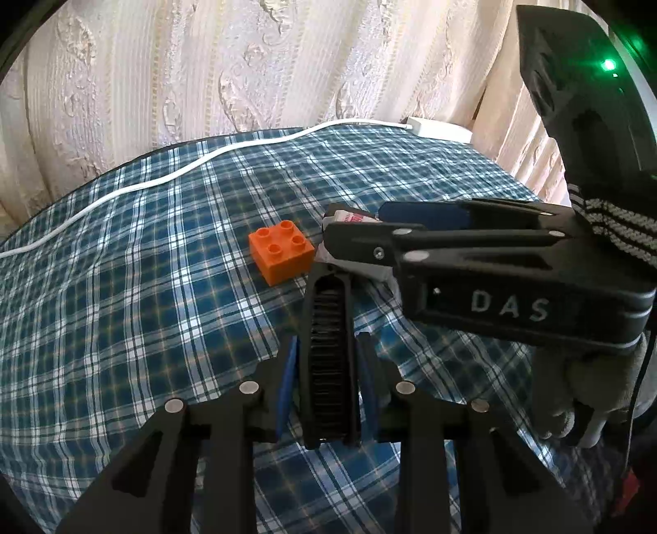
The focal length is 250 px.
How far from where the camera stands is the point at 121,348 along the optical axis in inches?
4.21

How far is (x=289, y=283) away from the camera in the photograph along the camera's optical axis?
0.154 m

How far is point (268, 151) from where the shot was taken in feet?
0.887

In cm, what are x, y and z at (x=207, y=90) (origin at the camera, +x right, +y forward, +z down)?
(-14.3, 22.3, -22.4)

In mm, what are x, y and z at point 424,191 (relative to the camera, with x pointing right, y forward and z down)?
(110, 251, -90)

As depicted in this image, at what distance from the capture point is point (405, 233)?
3.46 inches

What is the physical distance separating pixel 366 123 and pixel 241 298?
373 millimetres

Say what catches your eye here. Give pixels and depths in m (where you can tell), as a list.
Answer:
- orange four-stud brick (281, 251): 0.143 m
- white adapter (439, 127): 0.394 m
- blue plaid cloth (123, 308): 0.123 m
- white cable (164, 181)

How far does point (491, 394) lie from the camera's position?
114 mm

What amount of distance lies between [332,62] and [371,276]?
12.30 inches

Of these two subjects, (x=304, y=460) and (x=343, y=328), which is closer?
(x=304, y=460)

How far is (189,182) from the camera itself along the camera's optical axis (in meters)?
0.215

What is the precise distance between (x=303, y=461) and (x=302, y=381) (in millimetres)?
39

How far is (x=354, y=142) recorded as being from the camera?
0.319 metres

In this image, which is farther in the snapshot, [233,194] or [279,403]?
[233,194]

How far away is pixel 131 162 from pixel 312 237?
0.272 metres

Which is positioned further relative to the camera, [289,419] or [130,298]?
[130,298]

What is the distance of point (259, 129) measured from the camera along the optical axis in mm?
309
